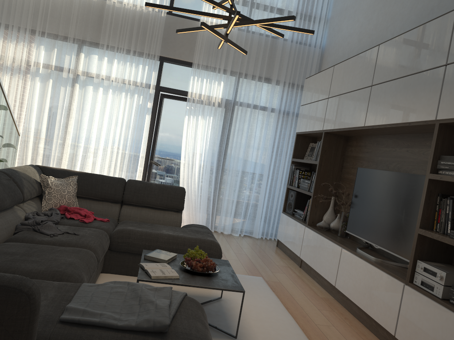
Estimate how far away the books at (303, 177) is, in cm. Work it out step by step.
Edges: (298, 169), (298, 188)
Real size ≈ 26.3 cm
Apparent size = 188 - 169 = 19 px
Focal length ≈ 390 px
Depth = focal length · real size / apparent size = 390 · 26.3 / 19 = 539.8 cm
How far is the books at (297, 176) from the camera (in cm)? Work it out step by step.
Edges: (289, 169), (311, 176)
Real size ≈ 33.1 cm
Apparent size = √((311 - 289)² + (176 - 169)²) = 23 px
Depth = focal length · real size / apparent size = 390 · 33.1 / 23 = 561.3 cm
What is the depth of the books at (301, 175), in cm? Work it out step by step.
Edges: (302, 169), (297, 187)
Real size ≈ 27.5 cm
Apparent size = √((302 - 297)² + (187 - 169)²) = 19 px
Depth = focal length · real size / apparent size = 390 · 27.5 / 19 = 564.5 cm
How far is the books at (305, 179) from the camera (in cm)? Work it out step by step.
Edges: (304, 170), (304, 190)
Real size ≈ 27.2 cm
Apparent size = 190 - 170 = 20 px
Depth = focal length · real size / apparent size = 390 · 27.2 / 20 = 530.4 cm
